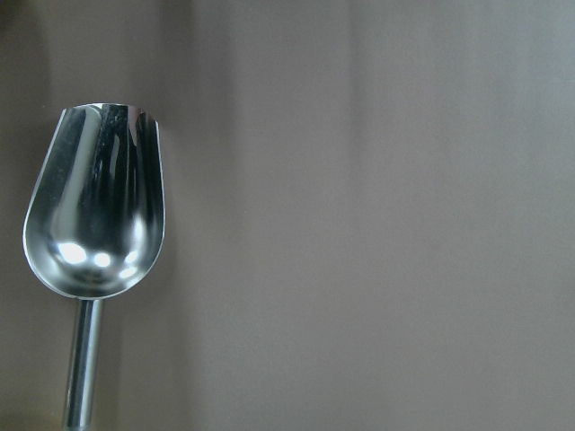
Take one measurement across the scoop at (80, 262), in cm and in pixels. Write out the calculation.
True size ~ 8.3 cm
Opposite edges: (24, 246), (140, 280)
Apparent size = sqrt((140 - 24)**2 + (280 - 246)**2) = 121 px
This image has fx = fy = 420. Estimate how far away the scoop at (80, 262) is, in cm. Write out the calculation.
Distance from the camera = focal length * true size / apparent size = 420 * 8.3 / 121 = 28.8 cm
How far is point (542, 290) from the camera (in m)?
0.360
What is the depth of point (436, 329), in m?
0.357
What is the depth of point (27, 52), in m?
0.314
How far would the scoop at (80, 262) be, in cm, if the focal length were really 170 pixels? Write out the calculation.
Distance from the camera = focal length * true size / apparent size = 170 * 8.3 / 121 = 11.7 cm
